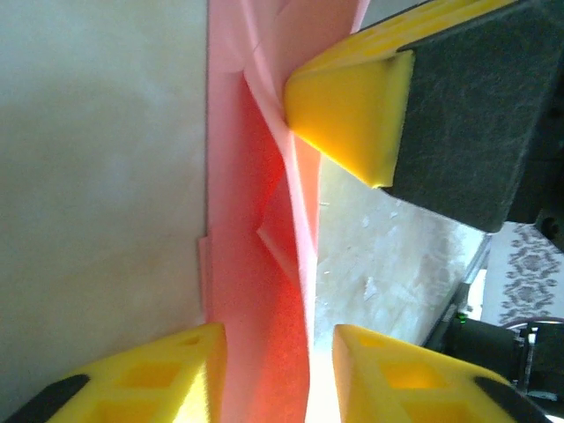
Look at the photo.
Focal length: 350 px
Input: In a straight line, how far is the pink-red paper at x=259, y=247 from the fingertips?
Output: 1 inch
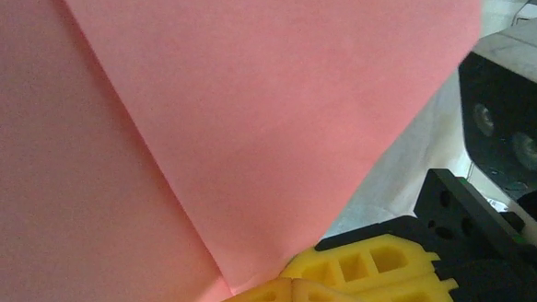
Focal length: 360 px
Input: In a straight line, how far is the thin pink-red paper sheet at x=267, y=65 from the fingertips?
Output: 2 inches
